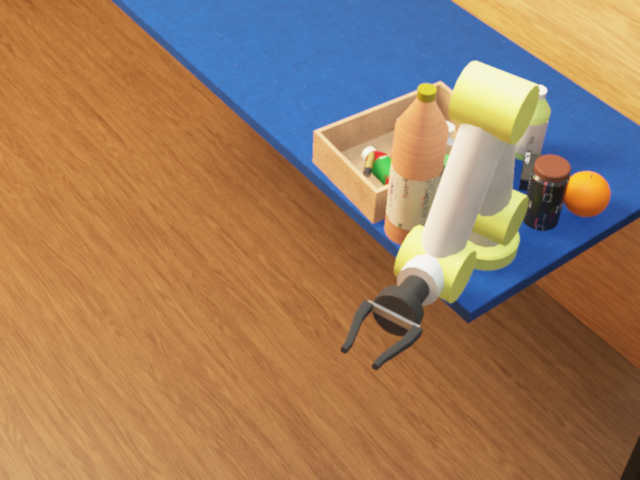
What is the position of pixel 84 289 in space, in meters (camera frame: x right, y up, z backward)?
(-0.595, -0.125, -2.584)

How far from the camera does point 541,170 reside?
1755 millimetres

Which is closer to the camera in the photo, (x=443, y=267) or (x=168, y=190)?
(x=443, y=267)

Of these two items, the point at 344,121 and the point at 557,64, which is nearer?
the point at 344,121

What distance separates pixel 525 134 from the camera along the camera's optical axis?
193.2cm

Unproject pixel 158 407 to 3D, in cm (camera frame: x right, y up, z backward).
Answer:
(-36.9, -38.3, -233.9)

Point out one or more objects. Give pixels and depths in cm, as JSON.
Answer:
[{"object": "jar", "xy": [547, 192], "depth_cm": 176.7}]

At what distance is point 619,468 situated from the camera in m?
2.26

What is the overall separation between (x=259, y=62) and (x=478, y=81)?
2.643 feet

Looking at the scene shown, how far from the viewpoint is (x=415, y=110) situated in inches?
64.07

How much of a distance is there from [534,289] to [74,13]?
1.84 metres

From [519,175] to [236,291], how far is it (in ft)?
3.00

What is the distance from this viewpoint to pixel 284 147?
6.517 feet

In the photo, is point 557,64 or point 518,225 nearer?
point 518,225

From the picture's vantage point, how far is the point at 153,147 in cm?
298.0

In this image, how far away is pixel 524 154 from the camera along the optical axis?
1.96 metres

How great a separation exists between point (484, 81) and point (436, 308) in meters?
1.18

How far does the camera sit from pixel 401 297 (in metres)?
1.52
